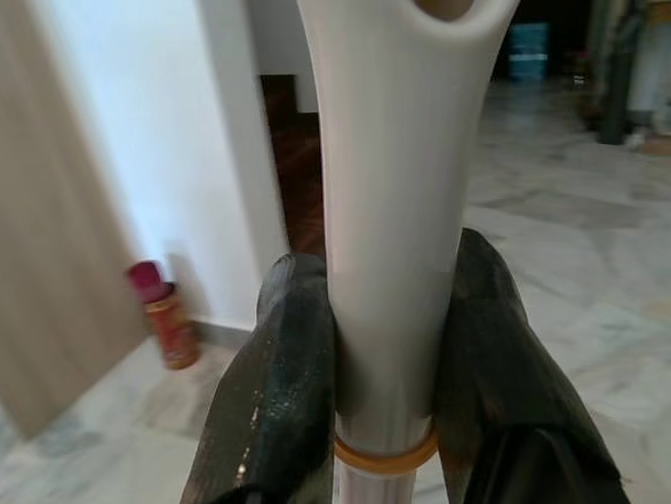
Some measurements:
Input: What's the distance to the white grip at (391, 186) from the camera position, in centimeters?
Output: about 6.1 centimeters
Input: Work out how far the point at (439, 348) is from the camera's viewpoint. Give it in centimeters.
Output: about 7.8 centimeters
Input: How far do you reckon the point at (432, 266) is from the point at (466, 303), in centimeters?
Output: about 1.4 centimeters
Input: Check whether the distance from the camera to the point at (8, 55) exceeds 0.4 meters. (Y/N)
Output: Y
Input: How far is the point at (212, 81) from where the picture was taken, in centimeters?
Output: about 92.9 centimeters
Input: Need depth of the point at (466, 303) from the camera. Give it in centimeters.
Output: about 7.7 centimeters
